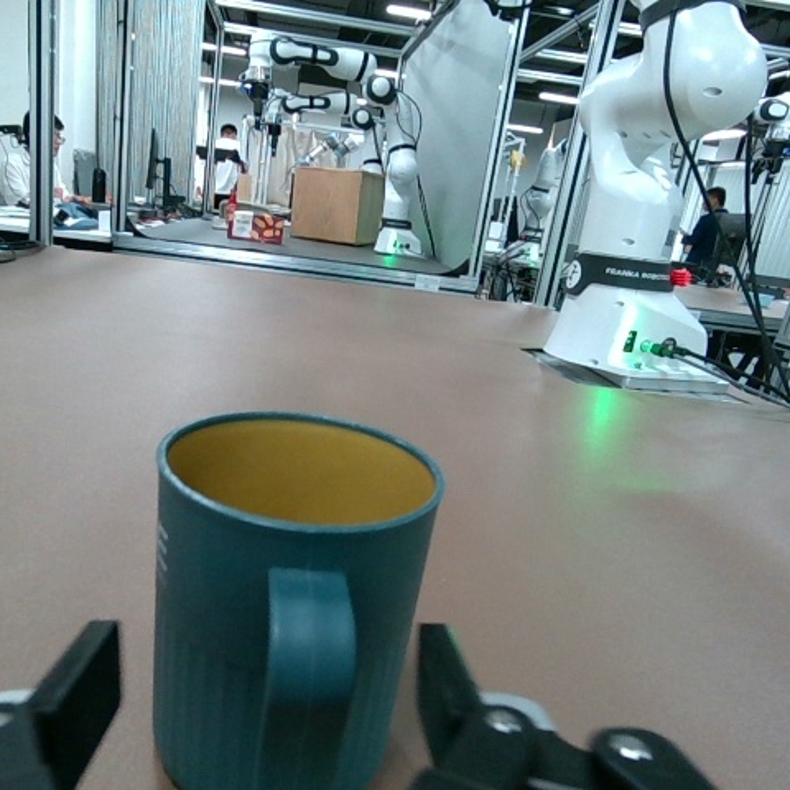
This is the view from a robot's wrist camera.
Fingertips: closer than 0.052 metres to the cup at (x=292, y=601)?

Yep

